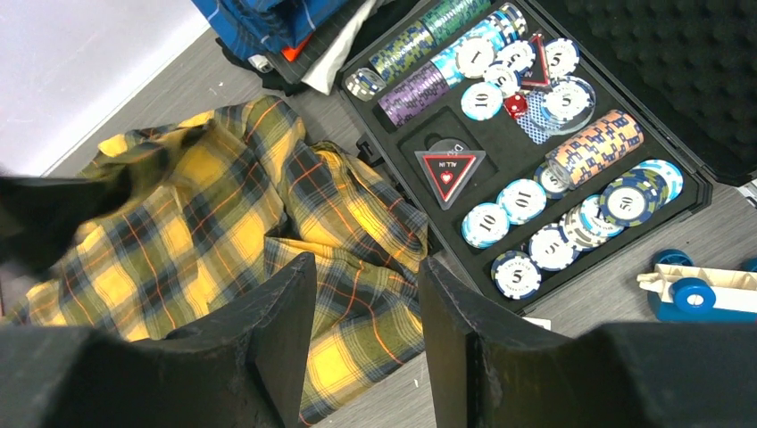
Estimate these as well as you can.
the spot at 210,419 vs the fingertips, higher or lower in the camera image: lower
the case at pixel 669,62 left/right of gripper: right
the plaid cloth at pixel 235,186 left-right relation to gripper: left
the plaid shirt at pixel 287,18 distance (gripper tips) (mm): 332
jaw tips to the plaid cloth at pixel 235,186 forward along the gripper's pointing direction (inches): 11.2
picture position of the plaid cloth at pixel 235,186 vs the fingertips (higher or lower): higher
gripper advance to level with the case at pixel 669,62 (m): 0.209
